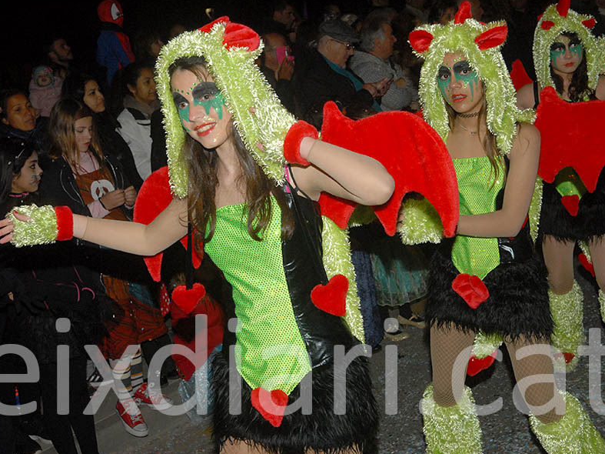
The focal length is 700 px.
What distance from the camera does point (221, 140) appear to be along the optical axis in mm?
2550

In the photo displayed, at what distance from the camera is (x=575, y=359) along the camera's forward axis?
4581 millimetres

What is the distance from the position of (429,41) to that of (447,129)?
440 mm

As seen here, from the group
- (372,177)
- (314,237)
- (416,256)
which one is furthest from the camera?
(416,256)

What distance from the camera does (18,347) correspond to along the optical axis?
388 centimetres

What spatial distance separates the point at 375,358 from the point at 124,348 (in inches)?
75.9

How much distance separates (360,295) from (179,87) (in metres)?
2.96

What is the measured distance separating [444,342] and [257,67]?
64.0 inches

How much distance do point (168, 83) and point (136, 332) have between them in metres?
2.23

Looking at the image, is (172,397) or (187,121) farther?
(172,397)

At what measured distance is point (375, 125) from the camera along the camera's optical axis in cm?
242

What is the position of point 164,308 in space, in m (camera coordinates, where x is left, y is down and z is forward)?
(0.90, 0.53, 4.56)

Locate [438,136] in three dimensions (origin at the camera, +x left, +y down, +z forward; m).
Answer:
(-0.46, -0.31, 2.39)

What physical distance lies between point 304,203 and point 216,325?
2489 mm

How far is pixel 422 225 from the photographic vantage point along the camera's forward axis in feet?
10.7

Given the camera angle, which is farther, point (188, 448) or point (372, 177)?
point (188, 448)

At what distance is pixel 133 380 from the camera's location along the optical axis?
15.1 ft

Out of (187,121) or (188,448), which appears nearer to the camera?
(187,121)

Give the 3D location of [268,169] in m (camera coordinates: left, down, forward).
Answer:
(0.12, -0.20, 2.47)

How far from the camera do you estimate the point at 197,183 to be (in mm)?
2709

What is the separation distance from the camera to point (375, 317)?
5248 mm

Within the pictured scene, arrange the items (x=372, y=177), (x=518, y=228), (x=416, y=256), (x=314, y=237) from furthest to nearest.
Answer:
(x=416, y=256), (x=518, y=228), (x=314, y=237), (x=372, y=177)

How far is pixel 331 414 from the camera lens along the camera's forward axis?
8.41 ft
